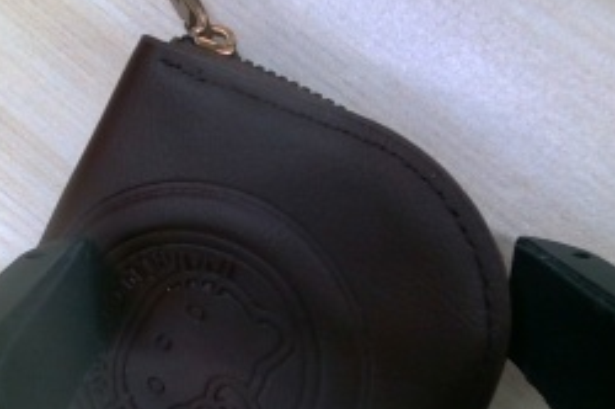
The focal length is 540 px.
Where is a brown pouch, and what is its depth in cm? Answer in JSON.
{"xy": [284, 395], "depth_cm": 9.3}
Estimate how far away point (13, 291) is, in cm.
7.2
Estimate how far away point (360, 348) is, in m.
0.09
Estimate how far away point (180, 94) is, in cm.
9.2
